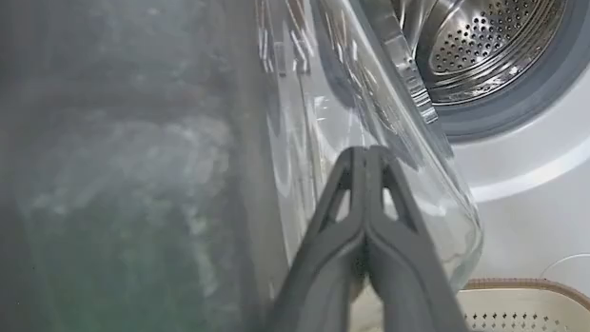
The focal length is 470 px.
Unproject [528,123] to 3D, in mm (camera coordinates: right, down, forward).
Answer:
(277, -50, 519)

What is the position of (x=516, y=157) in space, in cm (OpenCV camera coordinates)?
(27.1, -0.9, 54.3)

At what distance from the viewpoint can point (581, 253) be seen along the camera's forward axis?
581 mm

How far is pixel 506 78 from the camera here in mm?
540

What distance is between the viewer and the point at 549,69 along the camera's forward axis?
1.605ft

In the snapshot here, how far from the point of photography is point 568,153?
1.718 ft

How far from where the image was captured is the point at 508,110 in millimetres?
515

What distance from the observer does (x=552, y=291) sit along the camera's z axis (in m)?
0.538

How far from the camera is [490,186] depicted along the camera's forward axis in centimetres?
56.5

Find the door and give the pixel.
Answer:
(360, 75)

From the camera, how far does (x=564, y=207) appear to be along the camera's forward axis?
549mm
